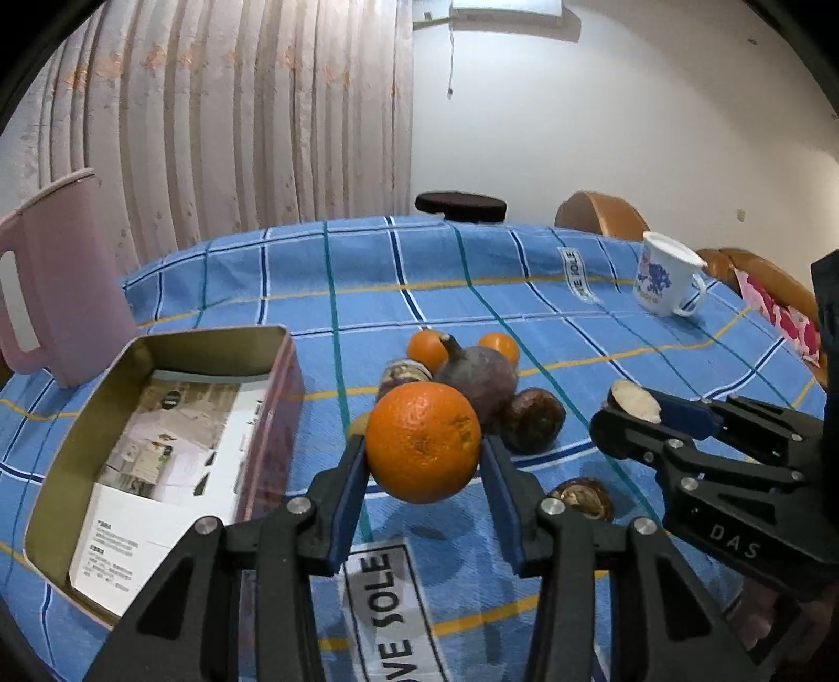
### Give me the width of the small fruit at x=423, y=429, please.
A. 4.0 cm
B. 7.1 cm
A. 4.0 cm

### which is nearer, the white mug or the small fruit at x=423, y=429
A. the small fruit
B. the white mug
A. the small fruit

